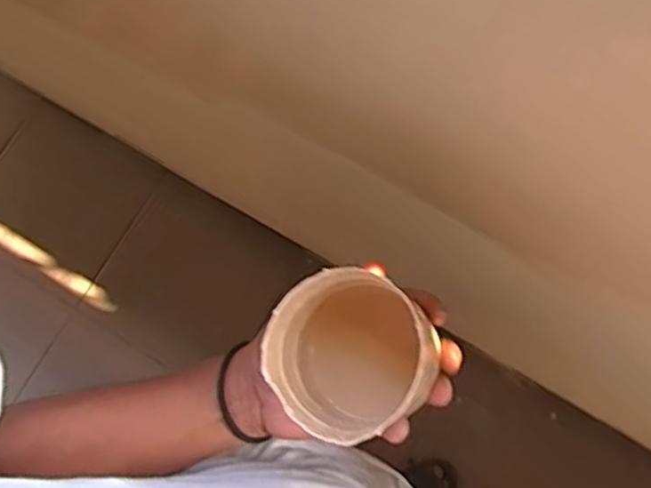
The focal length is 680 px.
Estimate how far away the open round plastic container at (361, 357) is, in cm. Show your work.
Edge pixels: (259, 357), (441, 356)
True size ~ 11.3 cm
Size in pixels = sqrt((441 - 259)**2 + (357 - 356)**2) = 182 px
Depth = focal length * true size / size in pixels = 680 * 11.3 / 182 = 42.2 cm
